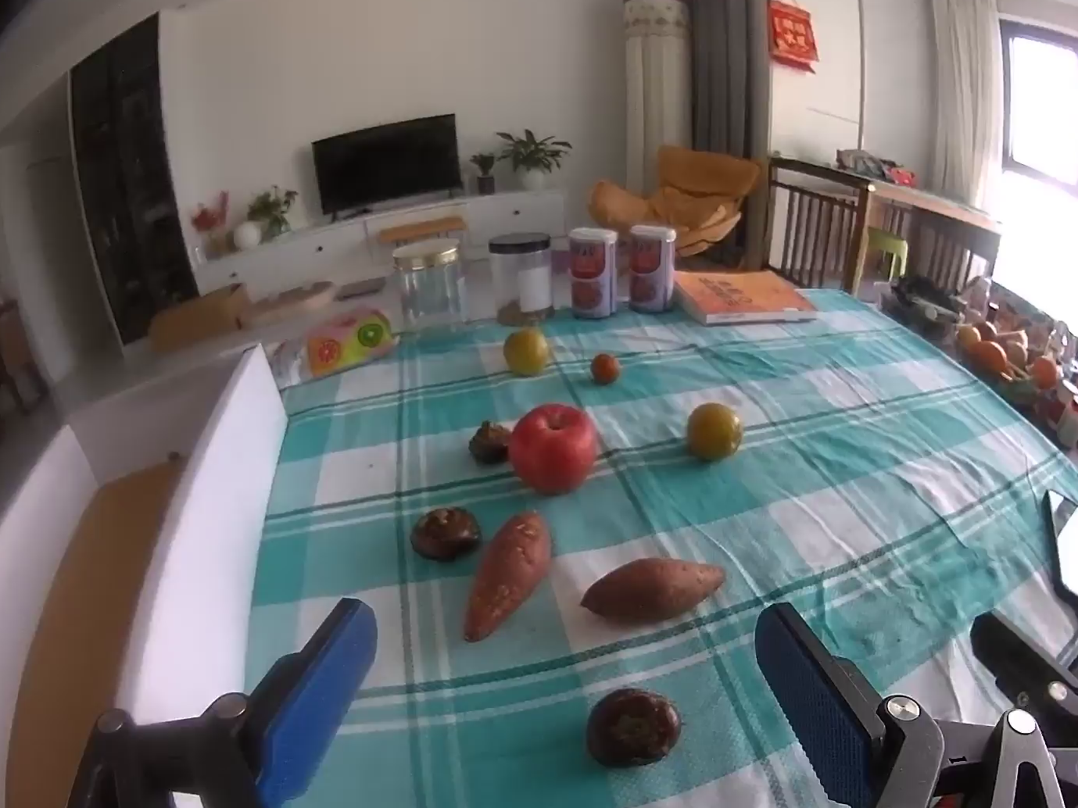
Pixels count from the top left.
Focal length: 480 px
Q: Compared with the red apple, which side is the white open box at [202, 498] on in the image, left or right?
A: left
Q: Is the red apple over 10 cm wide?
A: no
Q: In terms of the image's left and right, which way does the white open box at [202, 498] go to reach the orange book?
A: right
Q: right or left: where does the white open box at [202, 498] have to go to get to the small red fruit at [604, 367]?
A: right
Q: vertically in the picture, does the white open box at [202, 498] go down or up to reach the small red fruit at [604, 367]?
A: up
